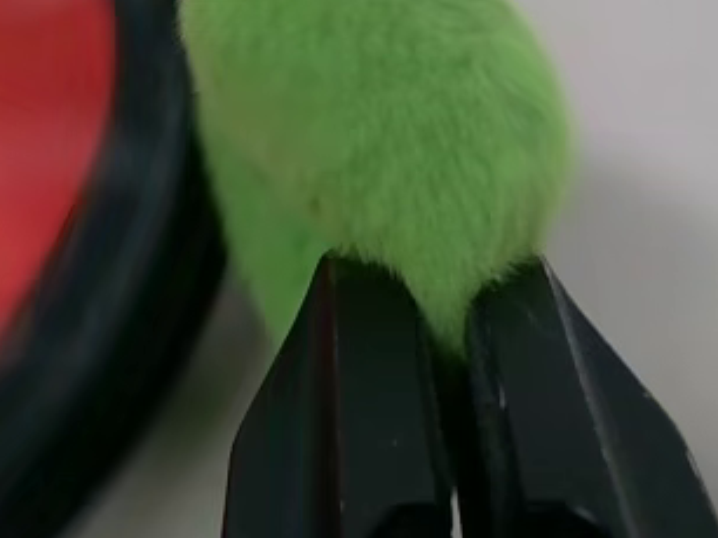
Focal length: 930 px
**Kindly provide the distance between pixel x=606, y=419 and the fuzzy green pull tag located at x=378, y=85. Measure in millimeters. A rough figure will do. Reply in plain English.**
Close to 34 mm.

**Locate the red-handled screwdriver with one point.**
I'd need a view that shows the red-handled screwdriver, and this one doesn't.

